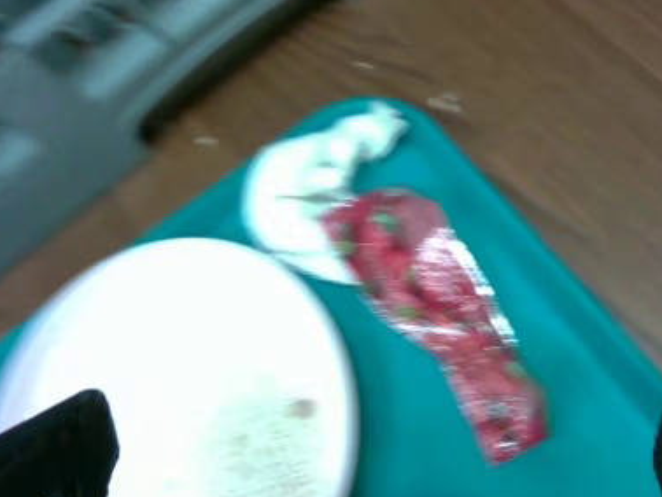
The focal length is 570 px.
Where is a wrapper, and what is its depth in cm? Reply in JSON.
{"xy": [396, 242], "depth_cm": 26.7}
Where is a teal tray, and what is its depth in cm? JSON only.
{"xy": [580, 485], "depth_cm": 24.3}
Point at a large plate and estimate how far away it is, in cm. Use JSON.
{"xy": [186, 328], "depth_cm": 29.6}
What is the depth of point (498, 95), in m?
0.32
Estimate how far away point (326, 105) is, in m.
0.34
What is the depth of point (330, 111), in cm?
31.6
